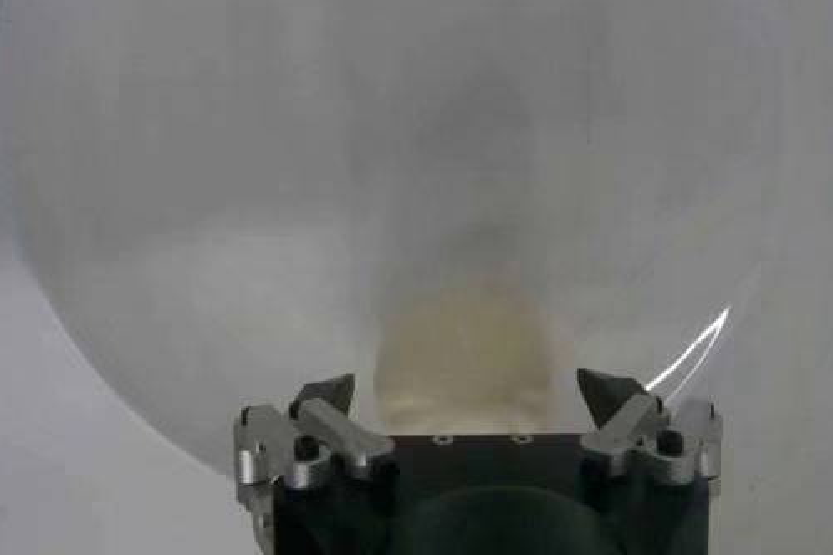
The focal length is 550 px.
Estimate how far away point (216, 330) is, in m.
0.234
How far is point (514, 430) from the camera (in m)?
0.260
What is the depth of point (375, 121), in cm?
22.9
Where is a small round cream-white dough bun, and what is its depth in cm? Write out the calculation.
Pixel: (465, 358)
Edges: (377, 361), (548, 354)
Size in pixels = √((548 - 377)² + (361 - 354)²) = 171 px
Actual size ≈ 7.9 cm
Depth = focal length × actual size / size in pixels = 550 × 7.9 / 171 = 25.4 cm
